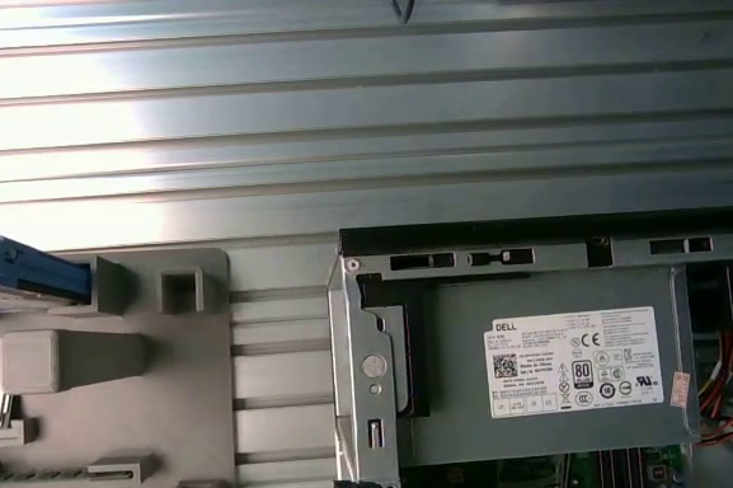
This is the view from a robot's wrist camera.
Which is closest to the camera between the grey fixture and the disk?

Looks like the disk.

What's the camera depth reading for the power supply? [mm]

Close to 218 mm.

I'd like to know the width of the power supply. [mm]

Looks like 77 mm.

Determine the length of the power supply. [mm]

It measures roughly 118 mm.

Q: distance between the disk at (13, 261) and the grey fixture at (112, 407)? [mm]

It comes to 151 mm.

